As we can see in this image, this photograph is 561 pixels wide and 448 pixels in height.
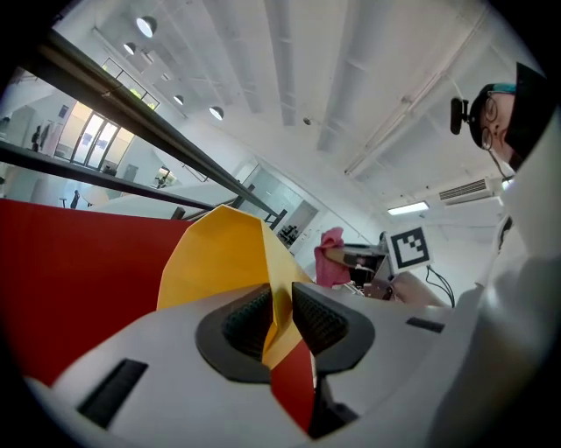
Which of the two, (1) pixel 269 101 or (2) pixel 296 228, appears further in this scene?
(2) pixel 296 228

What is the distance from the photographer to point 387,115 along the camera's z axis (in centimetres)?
169.0

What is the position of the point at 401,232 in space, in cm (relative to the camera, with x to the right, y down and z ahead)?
(18.2, 1.8, 15.8)

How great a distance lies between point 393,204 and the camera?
353.2cm

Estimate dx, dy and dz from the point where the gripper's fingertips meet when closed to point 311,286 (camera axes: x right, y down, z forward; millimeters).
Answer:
(17, 0, -12)

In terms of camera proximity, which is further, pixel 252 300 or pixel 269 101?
pixel 269 101

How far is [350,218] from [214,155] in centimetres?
534.0

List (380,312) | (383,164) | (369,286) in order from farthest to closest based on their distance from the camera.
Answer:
(383,164)
(369,286)
(380,312)

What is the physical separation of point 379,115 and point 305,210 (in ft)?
13.615

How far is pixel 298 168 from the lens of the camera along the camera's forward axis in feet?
13.774

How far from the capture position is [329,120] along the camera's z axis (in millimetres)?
2777

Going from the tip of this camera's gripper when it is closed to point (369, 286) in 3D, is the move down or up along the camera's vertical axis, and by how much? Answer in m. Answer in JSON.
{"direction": "down", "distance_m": 0.064}

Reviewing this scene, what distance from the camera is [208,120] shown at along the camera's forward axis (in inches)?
165.25

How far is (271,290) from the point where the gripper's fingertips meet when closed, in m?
0.019

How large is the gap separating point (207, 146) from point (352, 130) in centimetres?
497.3

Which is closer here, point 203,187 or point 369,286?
point 369,286

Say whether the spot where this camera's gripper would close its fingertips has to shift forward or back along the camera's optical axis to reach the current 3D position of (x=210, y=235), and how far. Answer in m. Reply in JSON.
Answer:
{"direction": "forward", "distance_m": 0.070}

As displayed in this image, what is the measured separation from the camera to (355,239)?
3.997 meters

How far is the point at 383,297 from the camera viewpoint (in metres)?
0.174

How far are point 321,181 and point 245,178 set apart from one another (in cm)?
298.0

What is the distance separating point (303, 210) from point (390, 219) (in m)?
3.372

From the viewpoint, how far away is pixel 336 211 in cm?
409.7

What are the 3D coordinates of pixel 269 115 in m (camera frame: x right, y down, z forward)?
(-0.380, -3.600, 3.848)

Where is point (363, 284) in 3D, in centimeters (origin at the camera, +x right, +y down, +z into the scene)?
(15.7, 12.3, 21.3)

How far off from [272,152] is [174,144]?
4.420 meters

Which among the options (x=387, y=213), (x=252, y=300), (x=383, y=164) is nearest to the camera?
(x=252, y=300)

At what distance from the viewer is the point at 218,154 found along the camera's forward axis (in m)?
4.381
